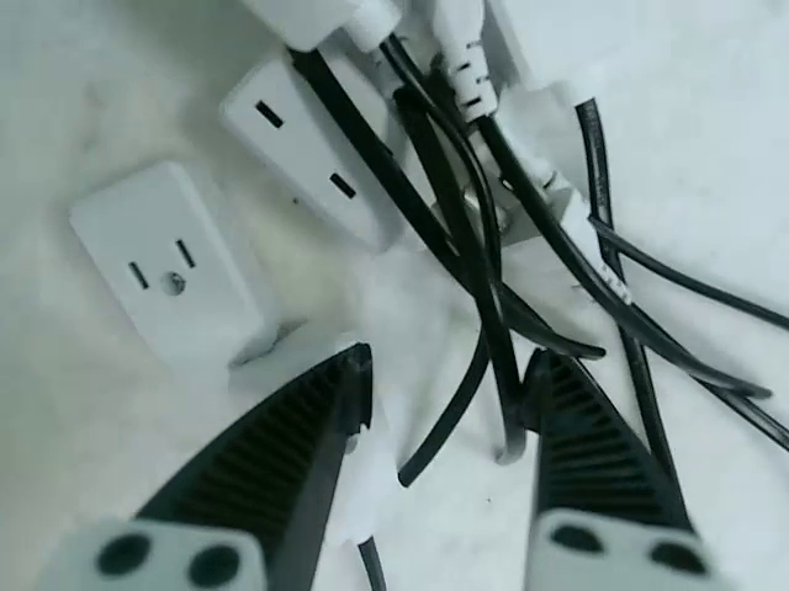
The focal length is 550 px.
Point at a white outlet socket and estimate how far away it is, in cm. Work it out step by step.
Position in the image: (167, 264)
Edges: (126, 178), (244, 364)
Apparent size = sqrt((244 - 126)^2 + (364 - 178)^2) = 220 px
Actual size: about 5.0 cm
Distance = focal length * actual size / apparent size = 550 * 5.0 / 220 = 12.5 cm
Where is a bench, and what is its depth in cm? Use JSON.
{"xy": [690, 111], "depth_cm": 14.5}
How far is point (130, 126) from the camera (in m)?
0.133
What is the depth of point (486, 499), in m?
0.164
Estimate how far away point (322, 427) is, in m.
0.104
